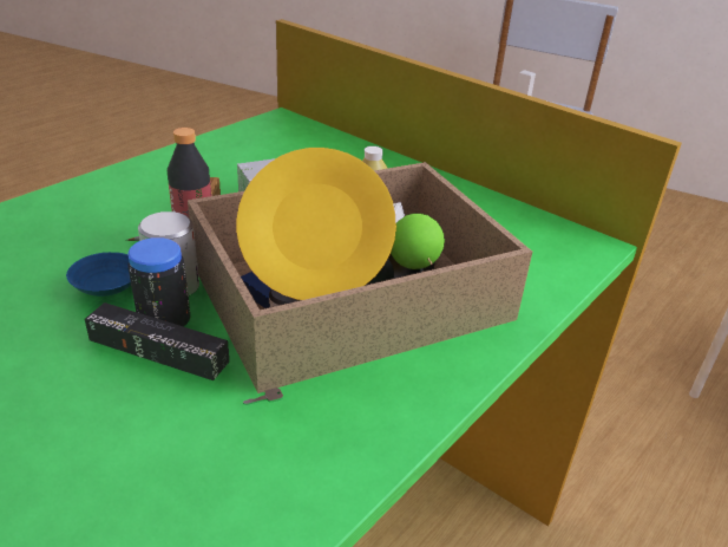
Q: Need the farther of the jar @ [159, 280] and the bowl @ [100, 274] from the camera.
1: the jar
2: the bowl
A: 2
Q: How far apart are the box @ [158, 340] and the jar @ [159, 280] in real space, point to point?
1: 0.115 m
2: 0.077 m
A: 2
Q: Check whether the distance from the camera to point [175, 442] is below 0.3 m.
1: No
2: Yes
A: 1
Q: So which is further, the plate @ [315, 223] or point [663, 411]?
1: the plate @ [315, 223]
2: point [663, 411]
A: 2
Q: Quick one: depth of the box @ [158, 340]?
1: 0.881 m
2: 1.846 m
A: 1
